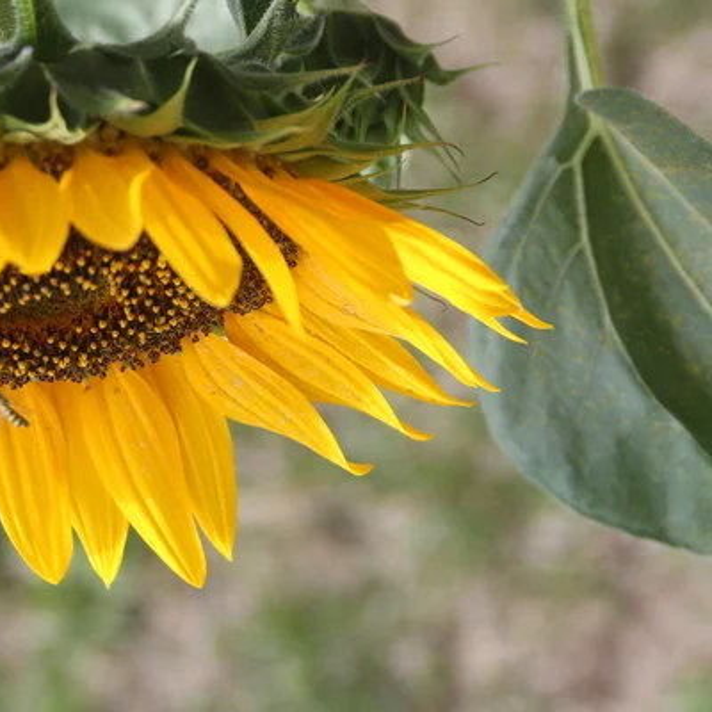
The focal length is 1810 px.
Operator: how wide the yellow petal at pixel (143, 467) is (cm)?
Robot: 2.1 cm
Operator: How much distance separates the camera from the dark brown disc florets at pixel (11, 312) (cm)?
Robot: 44.3 cm
Operator: From where this photo was taken, how far away is the yellow petal at pixel (143, 467) (cm)?
Robot: 47.0 cm
